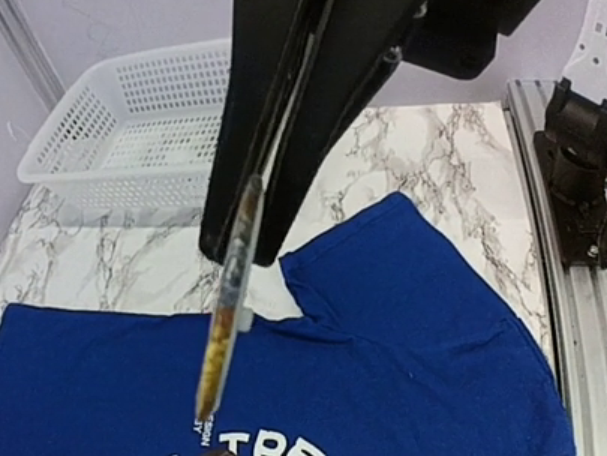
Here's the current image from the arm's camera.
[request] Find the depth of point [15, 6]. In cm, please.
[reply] 64.8cm.
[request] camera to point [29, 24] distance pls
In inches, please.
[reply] 26.8in.
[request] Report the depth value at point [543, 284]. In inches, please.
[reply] 18.2in.
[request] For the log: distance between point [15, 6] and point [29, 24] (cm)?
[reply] 4.0cm.
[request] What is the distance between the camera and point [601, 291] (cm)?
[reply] 44.2cm.
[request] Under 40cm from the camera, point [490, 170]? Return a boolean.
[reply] False
